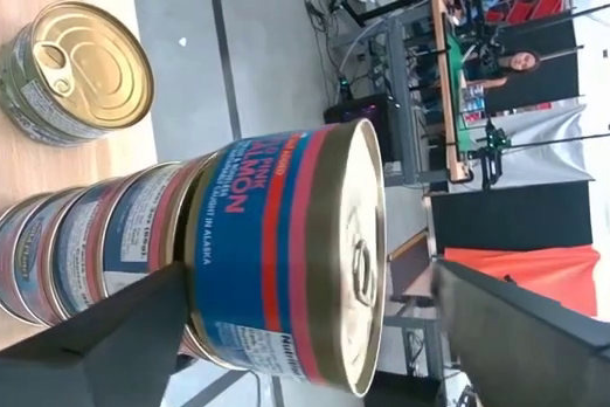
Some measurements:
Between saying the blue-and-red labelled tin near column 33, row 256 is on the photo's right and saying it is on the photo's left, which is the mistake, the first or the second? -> the first
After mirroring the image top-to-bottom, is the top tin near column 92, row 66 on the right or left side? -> left
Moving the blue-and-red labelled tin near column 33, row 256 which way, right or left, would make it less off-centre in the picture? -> right
